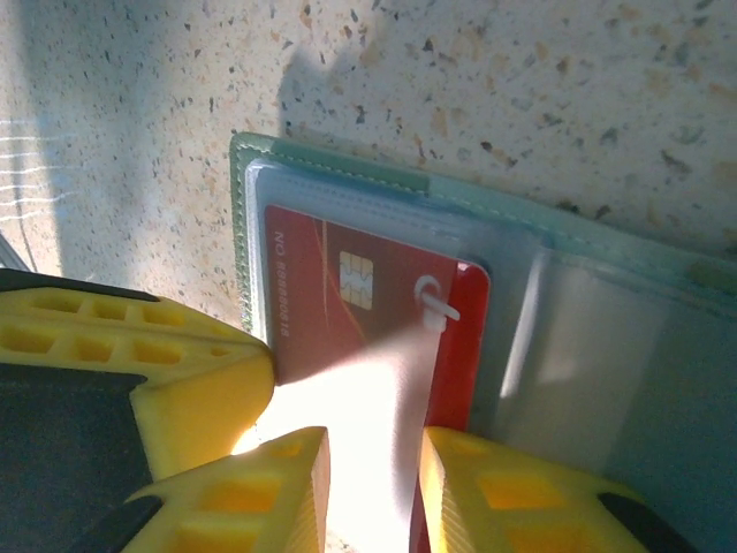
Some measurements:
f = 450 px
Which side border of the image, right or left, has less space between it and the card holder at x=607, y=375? right
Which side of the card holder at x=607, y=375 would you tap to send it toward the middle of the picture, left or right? right
